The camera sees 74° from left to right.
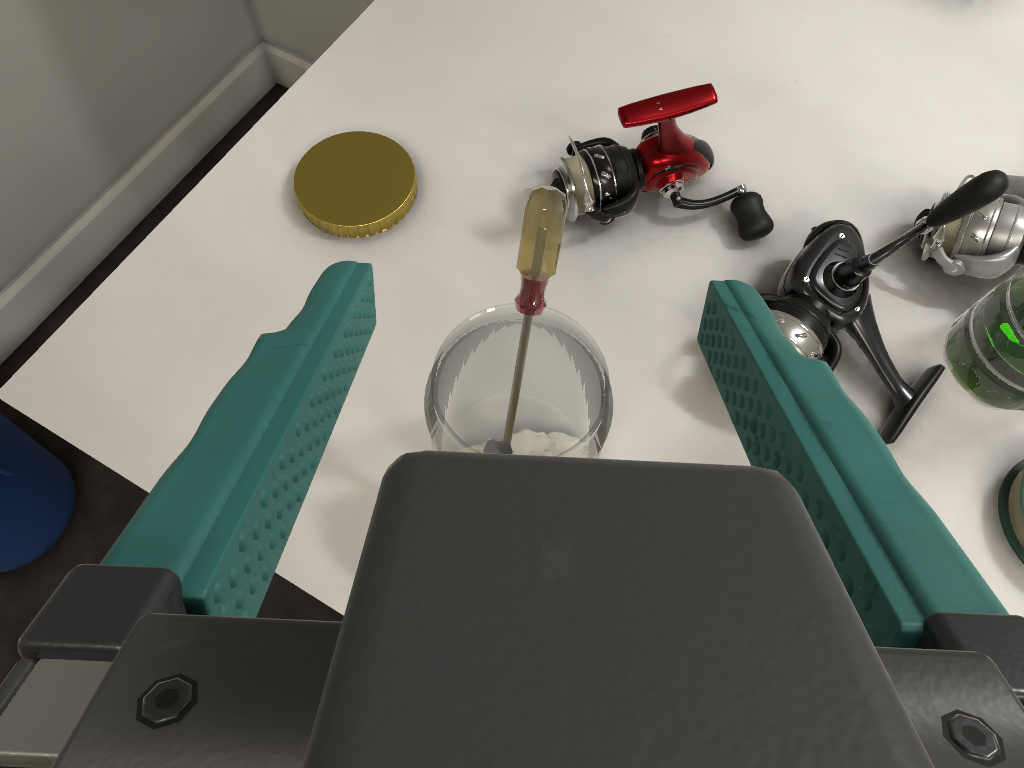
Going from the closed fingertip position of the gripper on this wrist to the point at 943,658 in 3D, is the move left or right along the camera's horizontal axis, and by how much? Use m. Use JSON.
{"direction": "right", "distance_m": 0.034}

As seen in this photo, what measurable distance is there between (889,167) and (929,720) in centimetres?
53.9

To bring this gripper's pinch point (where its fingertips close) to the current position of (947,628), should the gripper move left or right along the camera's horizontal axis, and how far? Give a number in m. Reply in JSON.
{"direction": "right", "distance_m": 0.043}

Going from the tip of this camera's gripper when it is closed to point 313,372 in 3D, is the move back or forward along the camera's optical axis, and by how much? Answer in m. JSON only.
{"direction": "back", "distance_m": 0.048}

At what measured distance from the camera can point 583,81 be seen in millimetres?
528

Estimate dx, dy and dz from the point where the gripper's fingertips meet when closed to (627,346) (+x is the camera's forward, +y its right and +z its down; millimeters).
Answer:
(267, 68, -4)

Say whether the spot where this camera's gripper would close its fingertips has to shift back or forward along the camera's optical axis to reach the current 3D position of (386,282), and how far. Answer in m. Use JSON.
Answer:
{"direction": "forward", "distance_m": 0.283}

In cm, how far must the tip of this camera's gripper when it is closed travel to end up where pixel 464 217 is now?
32.3

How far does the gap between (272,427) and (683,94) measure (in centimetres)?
35.7

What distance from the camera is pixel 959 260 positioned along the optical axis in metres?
0.427

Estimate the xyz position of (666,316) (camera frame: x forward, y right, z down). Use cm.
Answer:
(44.4, 10.2, -4.4)

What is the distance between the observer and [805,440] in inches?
4.29

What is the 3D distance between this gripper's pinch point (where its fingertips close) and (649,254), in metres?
0.317

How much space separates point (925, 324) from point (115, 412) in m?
0.518

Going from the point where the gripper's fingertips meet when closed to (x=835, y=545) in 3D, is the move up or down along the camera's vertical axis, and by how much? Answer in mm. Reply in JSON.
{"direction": "down", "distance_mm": 43}

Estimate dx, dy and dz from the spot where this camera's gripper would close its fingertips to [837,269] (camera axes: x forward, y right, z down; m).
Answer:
(0.232, 0.186, -0.047)

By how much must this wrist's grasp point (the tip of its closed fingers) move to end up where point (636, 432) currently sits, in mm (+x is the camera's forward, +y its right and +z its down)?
(244, 69, 50)

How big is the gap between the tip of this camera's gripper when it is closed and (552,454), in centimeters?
23.2

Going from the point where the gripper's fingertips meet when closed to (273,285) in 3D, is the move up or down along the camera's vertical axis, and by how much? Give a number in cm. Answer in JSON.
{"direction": "up", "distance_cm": 4.5}

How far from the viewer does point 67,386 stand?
0.415 metres
